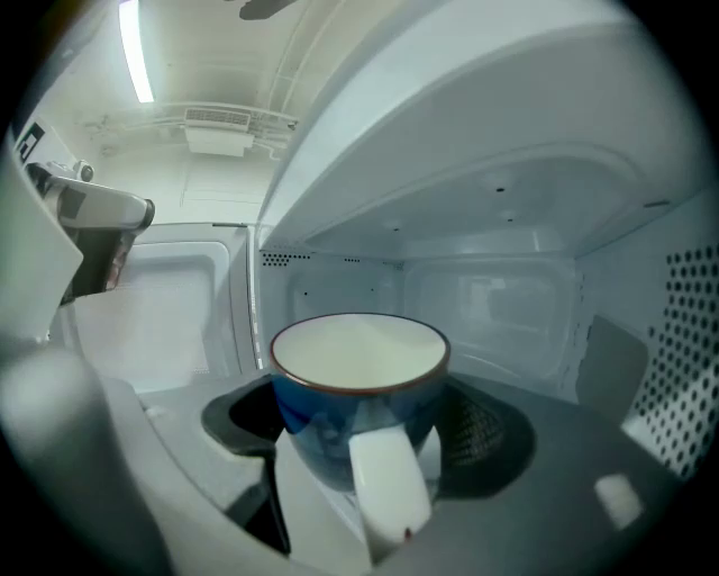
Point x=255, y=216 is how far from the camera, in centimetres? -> 248.8 cm
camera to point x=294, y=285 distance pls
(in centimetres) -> 22.5 cm
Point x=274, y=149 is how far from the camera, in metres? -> 2.081 m
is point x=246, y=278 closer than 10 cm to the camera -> No
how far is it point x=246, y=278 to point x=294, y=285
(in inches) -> 2.5 in
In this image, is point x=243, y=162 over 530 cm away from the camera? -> No
